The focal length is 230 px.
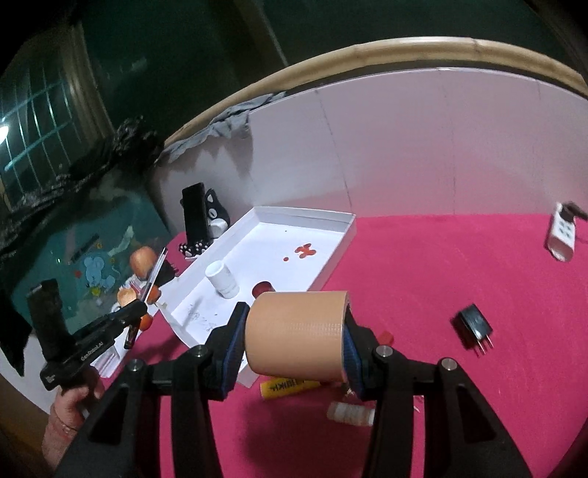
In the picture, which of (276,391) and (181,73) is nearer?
(276,391)

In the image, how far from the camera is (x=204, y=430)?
1.65 inches

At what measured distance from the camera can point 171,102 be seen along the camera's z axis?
47.8 cm

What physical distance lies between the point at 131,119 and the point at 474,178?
0.792 metres

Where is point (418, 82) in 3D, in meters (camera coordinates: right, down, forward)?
(0.180, -0.236, 0.219)

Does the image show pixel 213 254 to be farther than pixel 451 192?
Yes

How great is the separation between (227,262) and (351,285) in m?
0.258

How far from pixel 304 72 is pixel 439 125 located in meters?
0.235

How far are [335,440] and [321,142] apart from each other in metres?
0.409

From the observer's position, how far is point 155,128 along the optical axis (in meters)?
0.490

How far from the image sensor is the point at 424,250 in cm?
29.4

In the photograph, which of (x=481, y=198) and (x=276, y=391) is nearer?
(x=276, y=391)

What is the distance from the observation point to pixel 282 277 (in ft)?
1.178

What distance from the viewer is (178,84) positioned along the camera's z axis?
44.1cm

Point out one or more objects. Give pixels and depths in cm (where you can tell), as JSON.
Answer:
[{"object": "white power strip", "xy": [560, 235]}, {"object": "black plug", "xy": [474, 325], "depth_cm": 16.3}, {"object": "white cylinder", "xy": [351, 414], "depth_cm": 15.7}]

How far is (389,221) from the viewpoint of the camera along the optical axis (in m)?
0.372

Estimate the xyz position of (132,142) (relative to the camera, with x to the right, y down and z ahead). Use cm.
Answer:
(-40.5, -27.0, 42.4)

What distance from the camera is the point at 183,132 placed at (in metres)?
0.457
